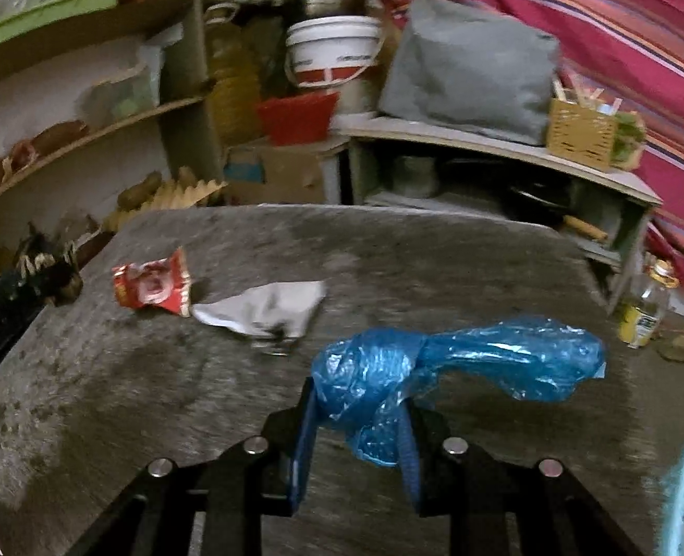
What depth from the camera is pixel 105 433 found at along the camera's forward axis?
0.608 feet

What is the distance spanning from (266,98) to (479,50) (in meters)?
0.679

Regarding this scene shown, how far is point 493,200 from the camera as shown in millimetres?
805

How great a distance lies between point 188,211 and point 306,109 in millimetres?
417

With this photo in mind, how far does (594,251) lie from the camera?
58.9cm

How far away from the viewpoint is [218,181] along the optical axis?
2.747 feet

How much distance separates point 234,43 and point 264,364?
3.189 feet

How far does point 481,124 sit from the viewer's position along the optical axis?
0.655m

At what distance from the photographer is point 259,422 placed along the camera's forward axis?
0.197 metres

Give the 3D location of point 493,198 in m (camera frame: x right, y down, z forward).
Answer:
(0.417, -0.228, 0.804)

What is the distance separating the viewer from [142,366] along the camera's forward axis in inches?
9.58

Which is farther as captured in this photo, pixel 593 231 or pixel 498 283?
pixel 593 231

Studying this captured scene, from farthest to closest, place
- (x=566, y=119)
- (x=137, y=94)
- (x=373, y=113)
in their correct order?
(x=373, y=113) > (x=137, y=94) > (x=566, y=119)

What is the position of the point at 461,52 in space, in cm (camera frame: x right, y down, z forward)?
(26.8, -53.2, 57.5)

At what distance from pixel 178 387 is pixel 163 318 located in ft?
0.326

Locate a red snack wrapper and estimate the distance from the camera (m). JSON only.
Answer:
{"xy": [151, 289], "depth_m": 0.295}

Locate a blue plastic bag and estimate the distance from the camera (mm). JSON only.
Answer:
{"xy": [456, 361], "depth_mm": 106}

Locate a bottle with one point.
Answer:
[644, 309]

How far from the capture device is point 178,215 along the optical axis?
482mm

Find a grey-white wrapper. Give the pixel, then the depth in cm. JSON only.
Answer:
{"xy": [264, 305], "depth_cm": 26.2}

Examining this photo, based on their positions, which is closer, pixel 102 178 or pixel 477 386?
pixel 477 386
